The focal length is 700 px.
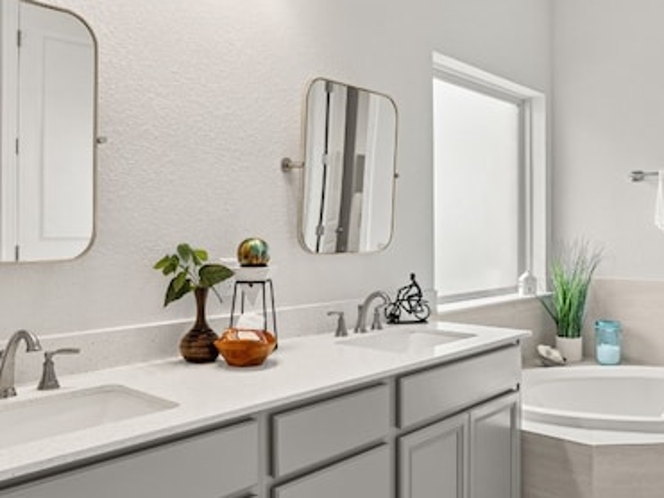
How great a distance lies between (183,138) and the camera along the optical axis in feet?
6.55

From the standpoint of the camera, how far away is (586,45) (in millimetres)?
3763

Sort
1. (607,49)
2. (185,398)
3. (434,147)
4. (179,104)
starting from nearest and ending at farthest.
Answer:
(185,398) < (179,104) < (434,147) < (607,49)

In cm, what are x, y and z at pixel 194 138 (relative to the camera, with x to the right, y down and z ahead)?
(-40, -32, 203)

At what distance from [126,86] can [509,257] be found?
248cm

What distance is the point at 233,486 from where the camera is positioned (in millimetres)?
1437

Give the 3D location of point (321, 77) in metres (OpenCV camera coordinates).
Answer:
(-0.04, -0.60, 2.43)

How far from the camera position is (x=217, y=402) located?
58.1 inches

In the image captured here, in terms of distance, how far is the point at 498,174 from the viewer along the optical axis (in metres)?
3.71

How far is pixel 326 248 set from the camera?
8.06 feet

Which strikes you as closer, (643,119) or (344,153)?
(344,153)

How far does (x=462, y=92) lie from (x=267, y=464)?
240 centimetres

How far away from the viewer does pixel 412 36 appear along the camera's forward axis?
2.86m

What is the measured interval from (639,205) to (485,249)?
0.86 meters

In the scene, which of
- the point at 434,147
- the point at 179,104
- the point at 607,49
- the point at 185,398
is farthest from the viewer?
the point at 607,49

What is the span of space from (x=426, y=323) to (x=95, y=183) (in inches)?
55.5

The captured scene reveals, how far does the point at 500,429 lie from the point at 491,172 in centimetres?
166

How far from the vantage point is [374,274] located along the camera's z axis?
269 cm

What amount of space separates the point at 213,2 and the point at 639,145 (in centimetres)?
251

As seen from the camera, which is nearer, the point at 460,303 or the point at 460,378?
the point at 460,378

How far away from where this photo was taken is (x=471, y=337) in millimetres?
2367

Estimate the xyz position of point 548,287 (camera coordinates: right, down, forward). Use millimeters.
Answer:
(1207, 213, 3855)
